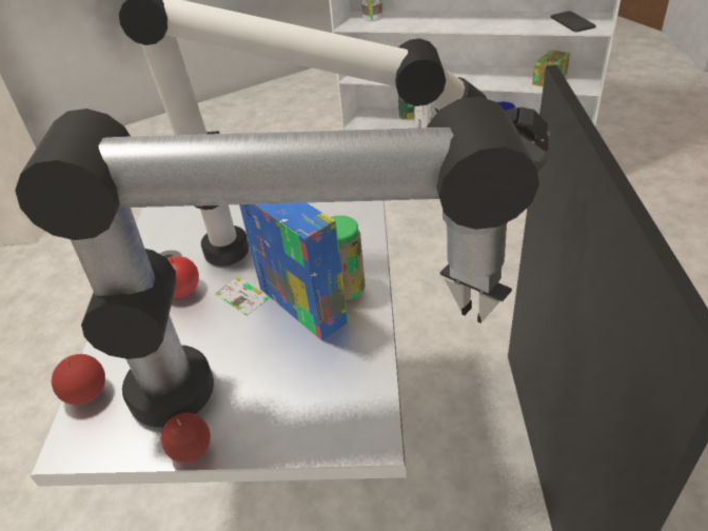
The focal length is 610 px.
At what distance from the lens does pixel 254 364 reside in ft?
3.027

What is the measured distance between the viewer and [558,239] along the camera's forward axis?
1.179m

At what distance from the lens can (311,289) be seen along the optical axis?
0.878 metres

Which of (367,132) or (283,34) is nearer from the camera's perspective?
(367,132)

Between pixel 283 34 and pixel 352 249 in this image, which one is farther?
pixel 352 249

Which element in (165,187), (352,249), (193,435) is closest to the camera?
(165,187)

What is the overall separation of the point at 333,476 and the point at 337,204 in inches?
22.62

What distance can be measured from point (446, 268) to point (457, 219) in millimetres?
164

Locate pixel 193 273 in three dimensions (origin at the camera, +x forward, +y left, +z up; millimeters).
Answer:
(1020, 273, -13)

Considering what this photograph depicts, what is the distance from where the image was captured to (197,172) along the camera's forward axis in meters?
0.611

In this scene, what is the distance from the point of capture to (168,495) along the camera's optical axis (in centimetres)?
149.3

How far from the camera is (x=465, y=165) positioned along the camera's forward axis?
60.5 centimetres

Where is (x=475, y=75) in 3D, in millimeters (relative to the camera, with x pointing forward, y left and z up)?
(2204, -429, 674)

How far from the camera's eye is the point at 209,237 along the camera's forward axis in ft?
3.573

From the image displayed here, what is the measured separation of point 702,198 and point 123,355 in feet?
6.907

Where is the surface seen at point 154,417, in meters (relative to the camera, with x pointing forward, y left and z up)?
(0.828, 0.277, -0.211)

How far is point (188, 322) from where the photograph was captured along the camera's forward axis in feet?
3.278

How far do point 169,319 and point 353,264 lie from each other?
0.993ft

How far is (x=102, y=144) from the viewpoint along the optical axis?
24.14 inches

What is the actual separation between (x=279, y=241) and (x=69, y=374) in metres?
0.357

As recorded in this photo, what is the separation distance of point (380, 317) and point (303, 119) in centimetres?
209.4

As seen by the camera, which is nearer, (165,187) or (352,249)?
(165,187)

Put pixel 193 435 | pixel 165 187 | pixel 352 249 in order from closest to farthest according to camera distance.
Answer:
pixel 165 187
pixel 193 435
pixel 352 249
